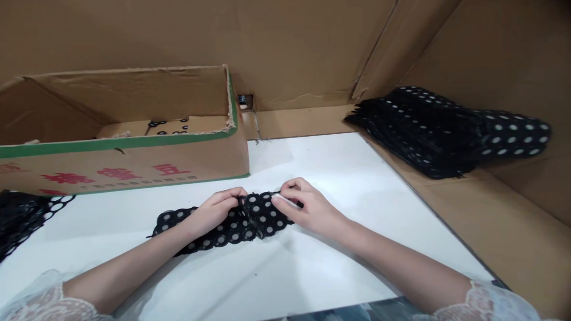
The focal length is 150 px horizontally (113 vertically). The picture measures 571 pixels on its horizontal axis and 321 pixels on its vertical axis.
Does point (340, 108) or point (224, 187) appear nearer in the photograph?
point (224, 187)

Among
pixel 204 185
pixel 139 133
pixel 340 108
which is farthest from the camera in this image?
pixel 340 108

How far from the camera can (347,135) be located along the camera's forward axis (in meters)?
0.440

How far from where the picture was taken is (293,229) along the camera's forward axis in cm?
24.3

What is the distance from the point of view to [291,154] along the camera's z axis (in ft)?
1.237

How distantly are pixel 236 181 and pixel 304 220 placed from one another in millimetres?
179

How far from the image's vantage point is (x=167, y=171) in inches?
9.30

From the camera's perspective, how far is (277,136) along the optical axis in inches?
16.66

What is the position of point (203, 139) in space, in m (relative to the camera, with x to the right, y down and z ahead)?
(-0.102, -0.035, 0.184)

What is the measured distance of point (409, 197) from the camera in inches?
11.77

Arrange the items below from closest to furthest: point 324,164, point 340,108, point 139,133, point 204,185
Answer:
1. point 204,185
2. point 324,164
3. point 139,133
4. point 340,108

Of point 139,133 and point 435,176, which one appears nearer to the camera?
point 435,176

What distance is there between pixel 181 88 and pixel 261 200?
40.8 cm

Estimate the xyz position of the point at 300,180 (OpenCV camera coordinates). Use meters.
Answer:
(0.024, 0.042, 0.241)

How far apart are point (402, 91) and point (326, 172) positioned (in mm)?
300

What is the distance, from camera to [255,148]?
39.2 centimetres

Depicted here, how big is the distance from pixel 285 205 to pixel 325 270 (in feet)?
0.435

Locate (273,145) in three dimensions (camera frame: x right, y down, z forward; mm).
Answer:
(-33, -51, 400)

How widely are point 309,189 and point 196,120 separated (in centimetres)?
41.2

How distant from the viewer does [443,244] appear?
0.241 m

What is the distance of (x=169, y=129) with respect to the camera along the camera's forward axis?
1.345 ft

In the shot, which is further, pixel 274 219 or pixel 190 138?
pixel 274 219

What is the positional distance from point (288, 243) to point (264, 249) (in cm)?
3.9
